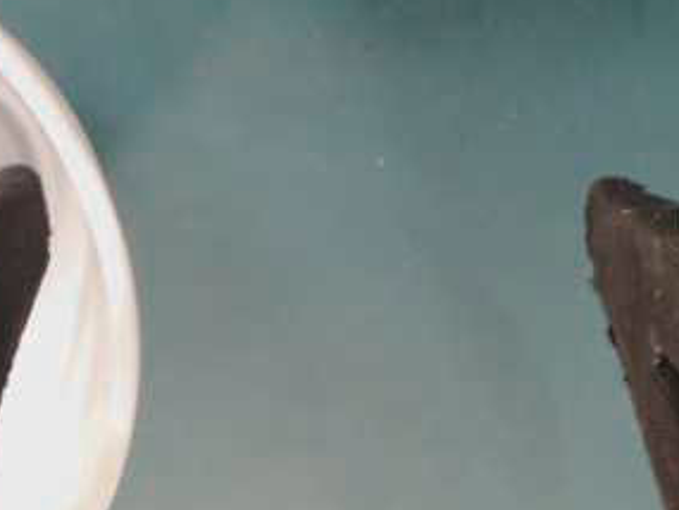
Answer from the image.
- Range to the spot at column 653, row 368?
- Around 13.9cm.
- Judging from the image, how far is the spot at column 237, row 98 from the spot at column 656, row 463?
- It comes to 9.2cm.
- Is the spot at column 237, row 98 farther from the camera than the spot at column 656, row 463? (yes/no)
- yes
- What's the depth to the spot at column 463, row 84?
- Roughly 20.9cm from the viewpoint.
- What distance is there between the spot at column 563, row 456 and the spot at column 53, row 75?
- Close to 8.9cm.
- Estimate the distance that separates the spot at column 653, row 368 and the spot at column 463, row 84.
- roughly 7.9cm
